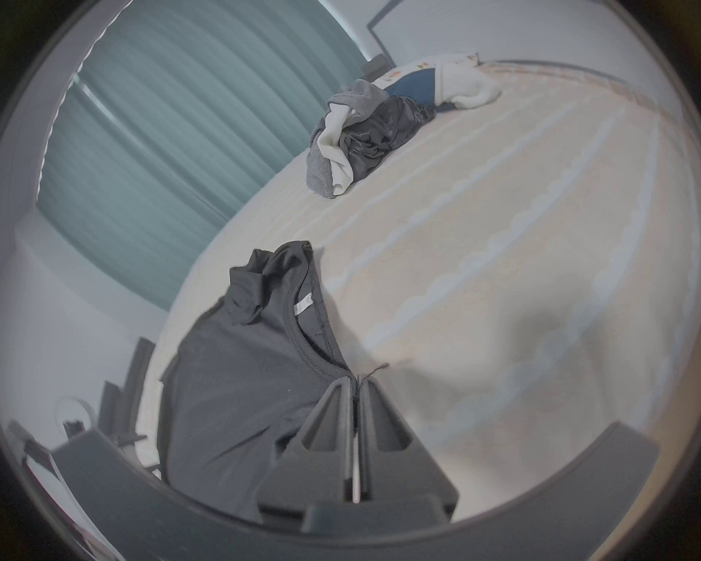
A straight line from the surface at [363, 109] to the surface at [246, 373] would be 41.4 centimetres long.
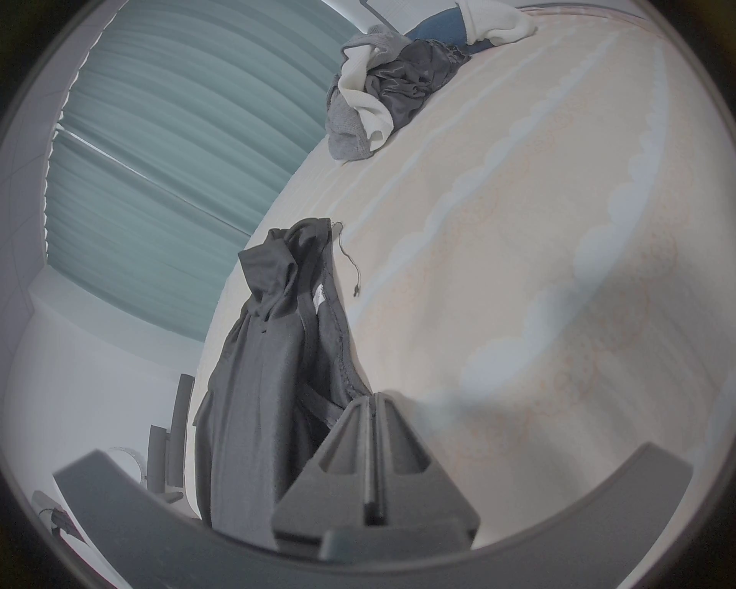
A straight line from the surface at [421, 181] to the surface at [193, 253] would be 199.2 centimetres long.
